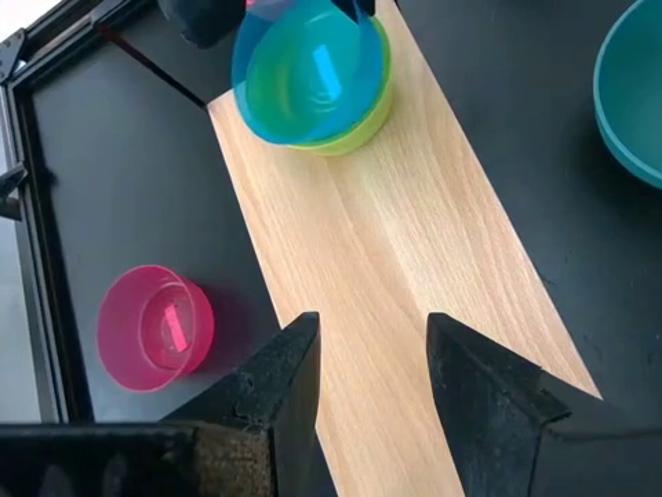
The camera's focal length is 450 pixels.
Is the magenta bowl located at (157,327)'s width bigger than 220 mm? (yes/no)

No.

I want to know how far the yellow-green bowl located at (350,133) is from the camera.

336 mm.

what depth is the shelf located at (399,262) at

349 mm.

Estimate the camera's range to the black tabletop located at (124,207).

510 mm.

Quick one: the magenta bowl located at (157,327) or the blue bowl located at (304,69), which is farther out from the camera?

The magenta bowl.

